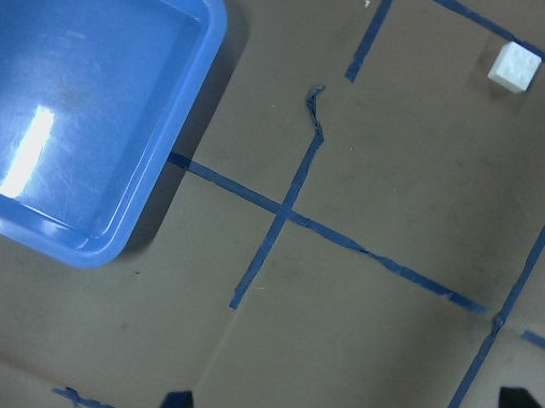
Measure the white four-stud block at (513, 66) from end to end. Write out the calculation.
Actual size ≈ 3.6 cm
Endpoints: (497, 58), (532, 77)
Size in the image = sqrt((532 - 497)^2 + (77 - 58)^2) = 40 px
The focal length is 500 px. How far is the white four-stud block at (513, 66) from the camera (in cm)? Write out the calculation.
Depth = focal length * actual size / size in the image = 500 * 3.6 / 40 = 45.0 cm
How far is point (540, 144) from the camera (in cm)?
47.4
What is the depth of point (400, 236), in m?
0.472
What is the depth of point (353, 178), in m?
0.463
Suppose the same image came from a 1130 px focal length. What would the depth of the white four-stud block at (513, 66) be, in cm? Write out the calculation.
Depth = focal length * actual size / size in the image = 1130 * 3.6 / 40 = 101.7 cm
